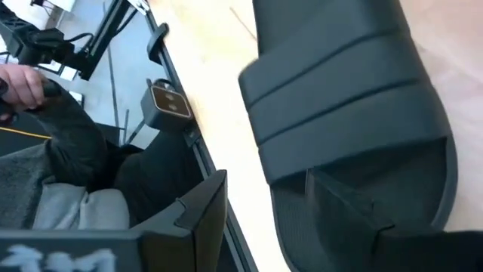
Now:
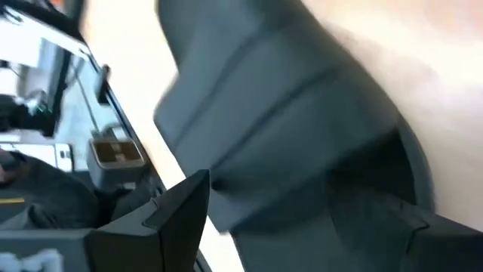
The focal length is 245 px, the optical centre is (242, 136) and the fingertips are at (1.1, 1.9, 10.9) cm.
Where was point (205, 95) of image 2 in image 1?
[296, 73]
